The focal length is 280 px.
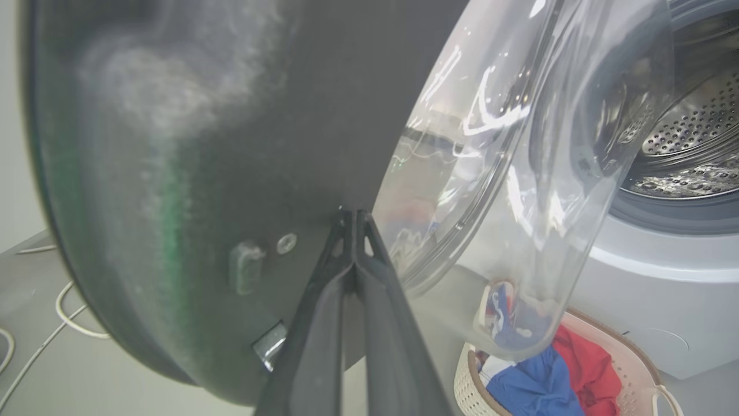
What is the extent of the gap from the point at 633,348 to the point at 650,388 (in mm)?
61

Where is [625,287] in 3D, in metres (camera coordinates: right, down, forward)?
(0.461, 0.156, 0.488)

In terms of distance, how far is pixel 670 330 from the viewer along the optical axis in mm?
491

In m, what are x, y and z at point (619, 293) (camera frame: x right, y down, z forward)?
(0.459, 0.170, 0.498)

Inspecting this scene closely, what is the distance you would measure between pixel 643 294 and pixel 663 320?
76mm

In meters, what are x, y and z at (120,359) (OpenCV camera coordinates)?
(-0.471, 0.304, 0.514)

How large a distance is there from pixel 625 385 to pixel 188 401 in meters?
0.755

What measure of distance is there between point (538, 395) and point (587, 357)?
109mm

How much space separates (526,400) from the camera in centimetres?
42.3

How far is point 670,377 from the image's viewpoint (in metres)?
0.558

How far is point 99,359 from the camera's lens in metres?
0.510

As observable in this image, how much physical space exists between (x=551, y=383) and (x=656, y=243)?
0.941ft

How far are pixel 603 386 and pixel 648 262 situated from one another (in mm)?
220

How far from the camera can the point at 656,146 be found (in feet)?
2.192

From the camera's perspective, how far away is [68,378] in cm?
48.1

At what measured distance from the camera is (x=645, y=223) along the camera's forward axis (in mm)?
436

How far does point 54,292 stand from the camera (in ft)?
2.009

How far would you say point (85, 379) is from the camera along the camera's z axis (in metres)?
0.484
